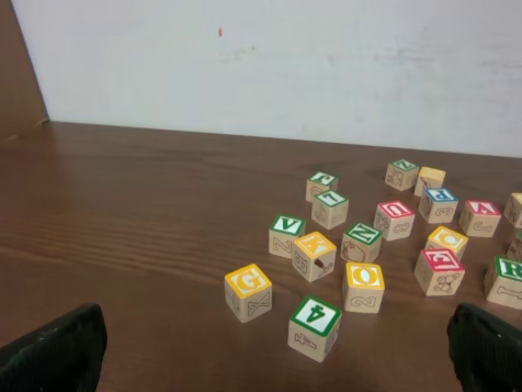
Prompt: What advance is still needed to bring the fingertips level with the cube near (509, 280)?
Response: 16.8 cm.

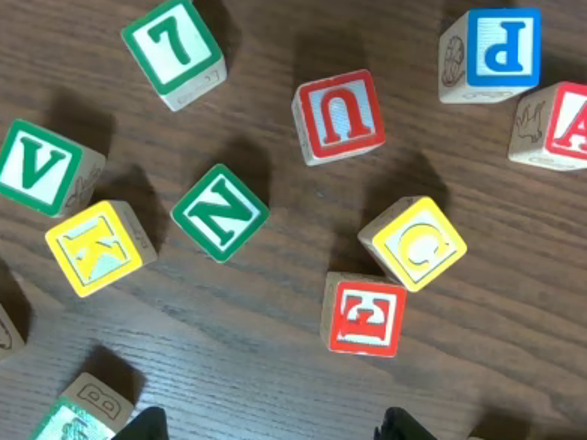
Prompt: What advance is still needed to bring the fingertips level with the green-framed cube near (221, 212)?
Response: 11.2 cm.

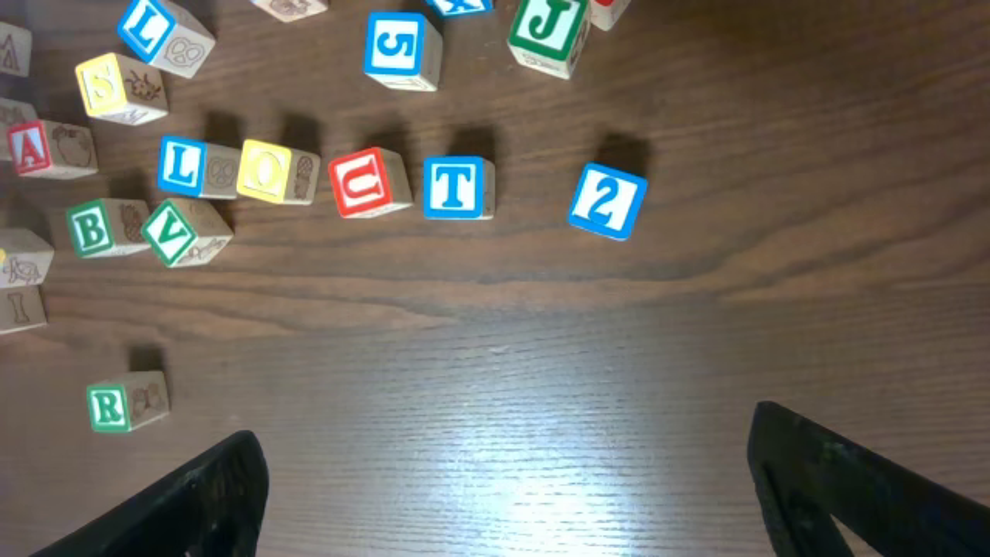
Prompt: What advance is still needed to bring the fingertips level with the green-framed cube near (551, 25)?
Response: 18.5 cm.

